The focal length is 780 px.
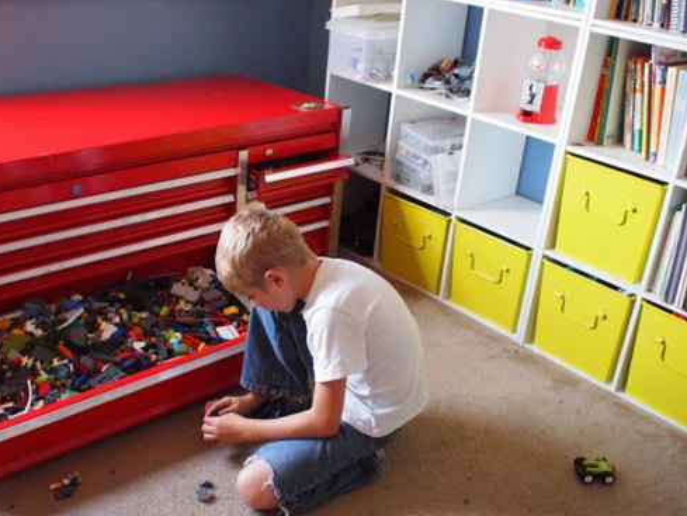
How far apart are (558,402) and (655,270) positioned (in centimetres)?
44

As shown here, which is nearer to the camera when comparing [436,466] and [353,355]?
[353,355]

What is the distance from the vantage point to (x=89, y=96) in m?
2.39

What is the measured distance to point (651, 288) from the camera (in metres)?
2.13

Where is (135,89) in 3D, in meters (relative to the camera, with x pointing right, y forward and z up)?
(-0.67, 2.51, 0.54)

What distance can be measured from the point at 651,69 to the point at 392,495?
1.27 meters

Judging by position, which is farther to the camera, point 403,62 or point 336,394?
point 403,62

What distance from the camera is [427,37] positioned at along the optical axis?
2.62 metres

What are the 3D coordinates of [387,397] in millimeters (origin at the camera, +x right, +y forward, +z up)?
(96, 1724, -306)

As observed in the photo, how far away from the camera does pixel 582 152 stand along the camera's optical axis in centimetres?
218

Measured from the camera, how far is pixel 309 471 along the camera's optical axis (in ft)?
5.49

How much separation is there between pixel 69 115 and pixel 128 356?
2.33 feet

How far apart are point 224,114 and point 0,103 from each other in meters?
0.64

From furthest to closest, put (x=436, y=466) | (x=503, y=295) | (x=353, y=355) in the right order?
(x=503, y=295)
(x=436, y=466)
(x=353, y=355)

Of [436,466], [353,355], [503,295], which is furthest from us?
[503,295]

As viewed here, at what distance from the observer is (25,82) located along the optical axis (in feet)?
7.80

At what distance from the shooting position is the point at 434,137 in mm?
2616

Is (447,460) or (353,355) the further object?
(447,460)

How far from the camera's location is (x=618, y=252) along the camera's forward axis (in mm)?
2159

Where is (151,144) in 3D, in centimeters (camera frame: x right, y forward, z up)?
(-50, 203, 30)

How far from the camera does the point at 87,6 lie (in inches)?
95.6

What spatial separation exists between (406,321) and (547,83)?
104 centimetres

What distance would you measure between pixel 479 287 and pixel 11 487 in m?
1.49
